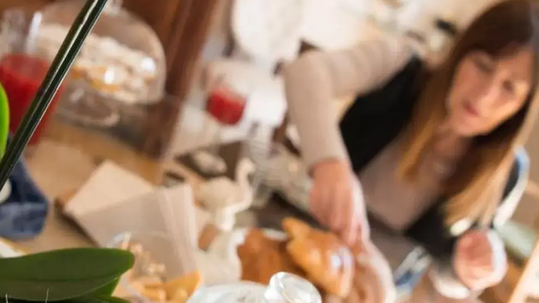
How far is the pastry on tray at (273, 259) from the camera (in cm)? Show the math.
Edge pixels: (240, 273), (302, 273)
Real size ~ 7.7 cm
Size in the image = 302 - 240 = 62 px
Focal length ~ 770 px
Depth = focal length * real size / size in the image = 770 * 7.7 / 62 = 95.6 cm
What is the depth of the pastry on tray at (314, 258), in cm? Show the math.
Edge pixels: (281, 222), (352, 284)
Real size ~ 11.6 cm
Size in the image = sqrt((352 - 281)**2 + (284 - 222)**2) = 94 px
Depth = focal length * real size / size in the image = 770 * 11.6 / 94 = 95.0 cm
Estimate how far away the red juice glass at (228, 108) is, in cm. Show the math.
Edge pixels: (206, 97), (243, 117)
Real size ~ 10.0 cm
Size in the image = sqrt((243 - 206)**2 + (117 - 97)**2) = 42 px
Depth = focal length * real size / size in the image = 770 * 10.0 / 42 = 183.3 cm
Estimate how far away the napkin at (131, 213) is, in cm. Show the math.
Edge pixels: (63, 206), (198, 257)
Real size ~ 18.7 cm
Size in the image = sqrt((198 - 63)**2 + (257 - 206)**2) = 144 px
Depth = focal length * real size / size in the image = 770 * 18.7 / 144 = 100.0 cm
